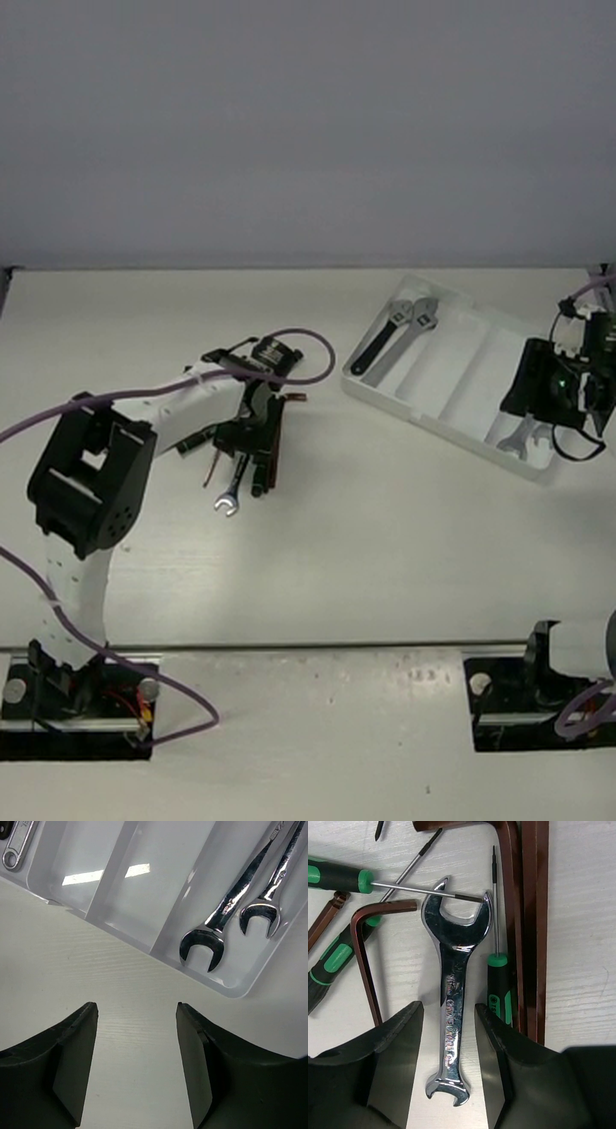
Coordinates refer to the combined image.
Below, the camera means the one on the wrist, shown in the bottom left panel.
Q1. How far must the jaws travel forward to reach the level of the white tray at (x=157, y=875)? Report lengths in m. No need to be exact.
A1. 0.18 m.

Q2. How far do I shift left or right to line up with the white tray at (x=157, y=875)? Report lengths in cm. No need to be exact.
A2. Around 2 cm to the right.

